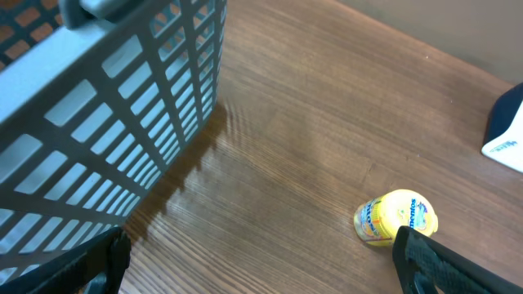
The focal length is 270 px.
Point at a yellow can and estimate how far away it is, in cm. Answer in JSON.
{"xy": [402, 208], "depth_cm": 27.3}
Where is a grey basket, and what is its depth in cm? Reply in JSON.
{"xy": [108, 99], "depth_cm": 15.3}
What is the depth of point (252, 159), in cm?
37.9
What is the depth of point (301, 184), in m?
0.371
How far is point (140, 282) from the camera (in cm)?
30.8
